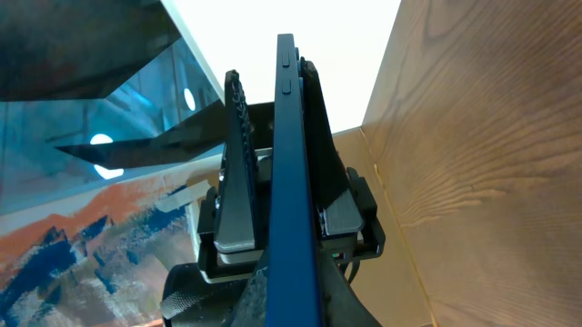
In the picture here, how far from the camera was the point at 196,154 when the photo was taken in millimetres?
923

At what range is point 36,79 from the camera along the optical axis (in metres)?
0.504

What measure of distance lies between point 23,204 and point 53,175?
25.6 centimetres

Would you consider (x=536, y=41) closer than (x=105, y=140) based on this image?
Yes

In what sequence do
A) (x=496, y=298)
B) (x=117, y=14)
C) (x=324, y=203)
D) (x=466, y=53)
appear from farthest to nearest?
(x=496, y=298) → (x=117, y=14) → (x=466, y=53) → (x=324, y=203)

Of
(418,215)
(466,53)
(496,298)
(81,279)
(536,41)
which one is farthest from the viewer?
(81,279)

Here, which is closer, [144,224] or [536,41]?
[536,41]

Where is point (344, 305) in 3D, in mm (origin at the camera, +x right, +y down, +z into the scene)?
(12, 30, 61)

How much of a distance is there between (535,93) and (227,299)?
0.342 meters

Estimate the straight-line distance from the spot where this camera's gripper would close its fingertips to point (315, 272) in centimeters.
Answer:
2.8

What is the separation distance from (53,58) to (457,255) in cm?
78.3

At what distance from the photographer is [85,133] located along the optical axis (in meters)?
0.684

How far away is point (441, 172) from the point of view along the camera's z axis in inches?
20.62

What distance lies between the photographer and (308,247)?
0.241 ft

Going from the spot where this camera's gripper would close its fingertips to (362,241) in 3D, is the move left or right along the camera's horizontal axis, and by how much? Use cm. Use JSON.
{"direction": "right", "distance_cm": 3.9}

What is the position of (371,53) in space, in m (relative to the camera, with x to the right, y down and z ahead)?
(0.170, -0.223, 0.600)

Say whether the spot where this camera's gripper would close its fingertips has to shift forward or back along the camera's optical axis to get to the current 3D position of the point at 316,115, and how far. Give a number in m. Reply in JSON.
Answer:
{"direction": "forward", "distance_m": 0.024}

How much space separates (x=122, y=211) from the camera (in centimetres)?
90.6

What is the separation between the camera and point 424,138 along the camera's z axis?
1.807 feet

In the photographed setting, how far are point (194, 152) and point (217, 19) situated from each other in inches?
20.39

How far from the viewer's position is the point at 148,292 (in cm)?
84.6

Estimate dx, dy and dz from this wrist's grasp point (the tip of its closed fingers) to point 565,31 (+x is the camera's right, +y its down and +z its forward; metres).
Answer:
(0.234, -0.145, 0.153)

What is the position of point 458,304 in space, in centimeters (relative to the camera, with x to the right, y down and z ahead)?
(35.2, 29.5, 60.4)

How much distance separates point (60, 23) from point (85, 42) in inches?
1.60

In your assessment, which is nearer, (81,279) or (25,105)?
(25,105)

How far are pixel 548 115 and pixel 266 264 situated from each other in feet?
1.116

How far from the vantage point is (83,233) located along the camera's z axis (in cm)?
89.7
